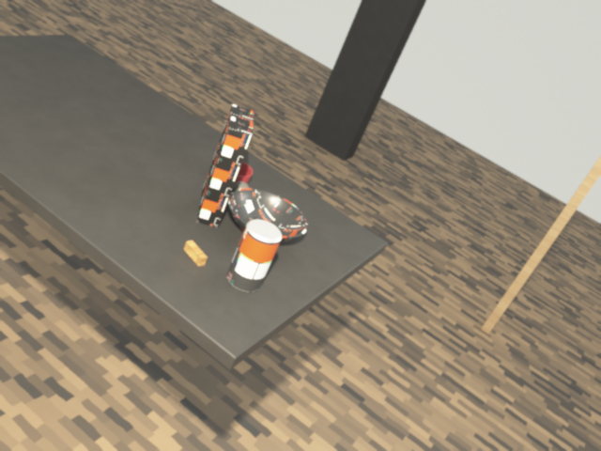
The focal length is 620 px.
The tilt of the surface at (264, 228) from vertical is 90°.
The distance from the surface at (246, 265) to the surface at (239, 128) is 26.7 cm.
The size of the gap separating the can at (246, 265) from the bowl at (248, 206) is 7.9 cm.
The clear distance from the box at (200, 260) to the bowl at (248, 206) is 11.6 cm.
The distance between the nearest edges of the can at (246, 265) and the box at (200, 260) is 4.5 cm.
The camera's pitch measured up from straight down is 62°.
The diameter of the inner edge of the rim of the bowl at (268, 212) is 16.9 cm.
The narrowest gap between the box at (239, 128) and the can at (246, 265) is 13.3 cm.
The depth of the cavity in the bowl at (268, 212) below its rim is 4.5 cm.
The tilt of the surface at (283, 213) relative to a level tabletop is 47°.
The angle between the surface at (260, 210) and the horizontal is 42°.
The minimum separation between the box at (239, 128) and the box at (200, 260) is 9.9 cm.
